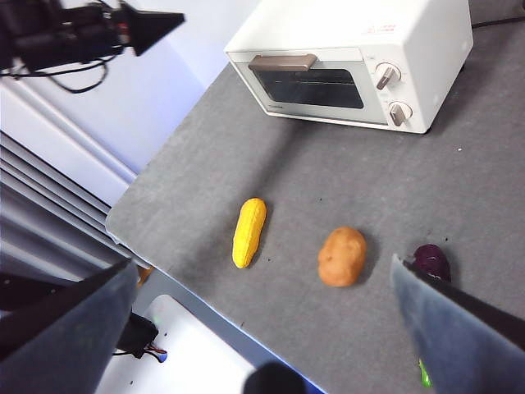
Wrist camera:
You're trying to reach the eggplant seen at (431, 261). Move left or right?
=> It's right for the eggplant seen at (431, 261).
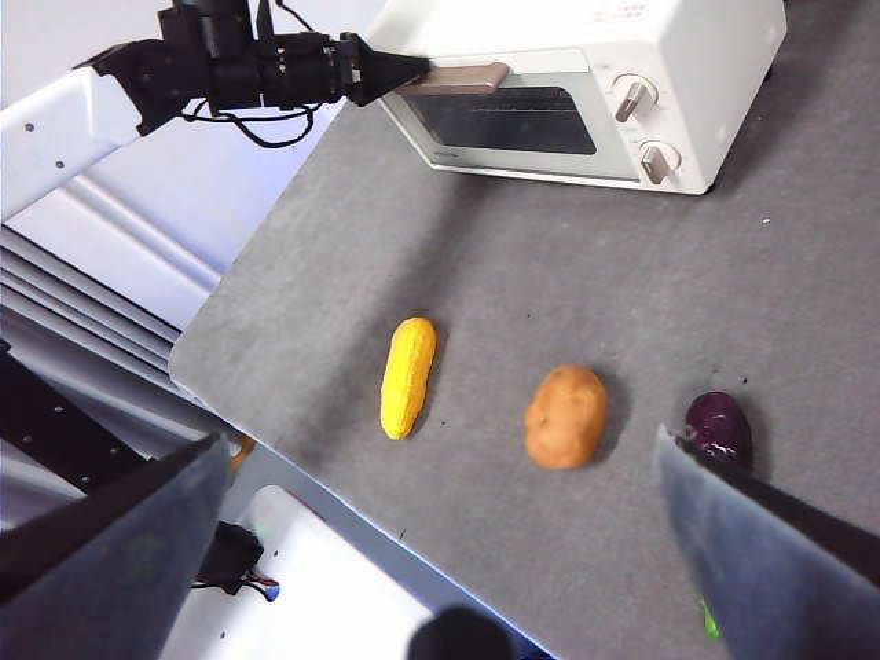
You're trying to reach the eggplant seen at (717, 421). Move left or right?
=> It's right for the eggplant seen at (717, 421).
